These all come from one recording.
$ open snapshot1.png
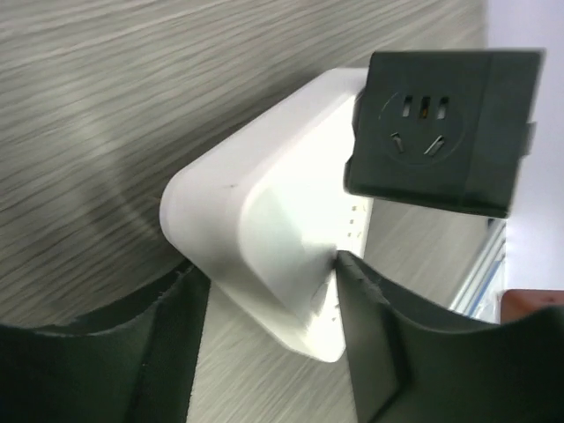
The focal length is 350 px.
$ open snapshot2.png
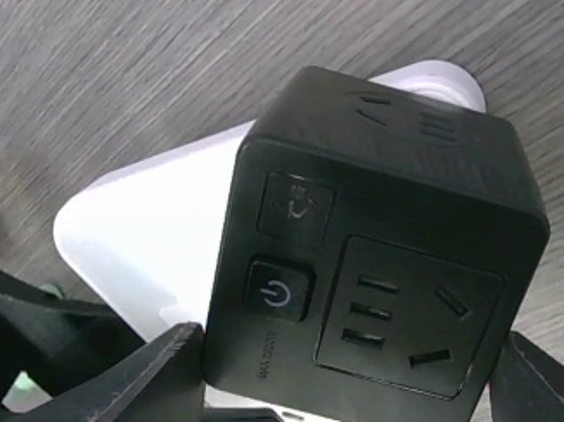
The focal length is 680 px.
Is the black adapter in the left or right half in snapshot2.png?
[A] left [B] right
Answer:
B
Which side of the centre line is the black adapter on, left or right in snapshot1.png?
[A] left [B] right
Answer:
B
